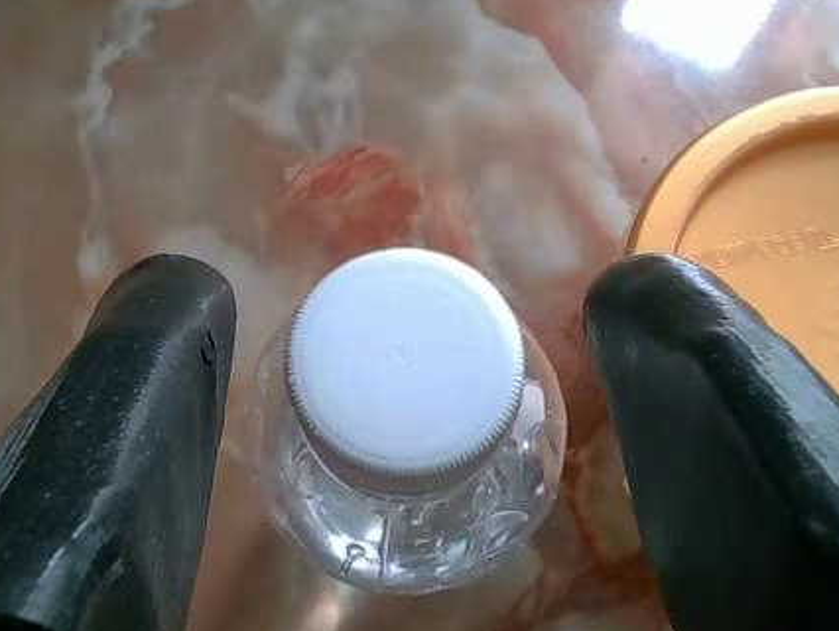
What depth would a depth sensor at the camera report for the white cap in cm? Format: JSON Answer: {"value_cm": 9.0}
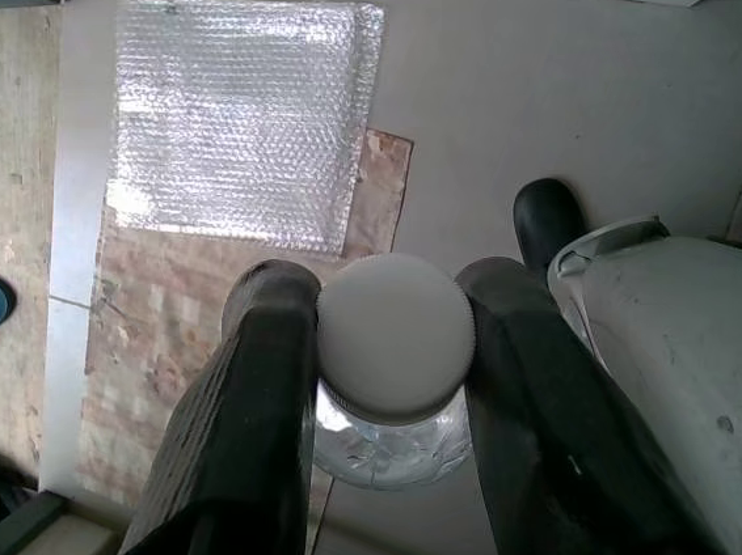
What depth would a depth sensor at the camera report for the bubble-wrap sheet in cm? Format: JSON Answer: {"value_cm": 62.5}
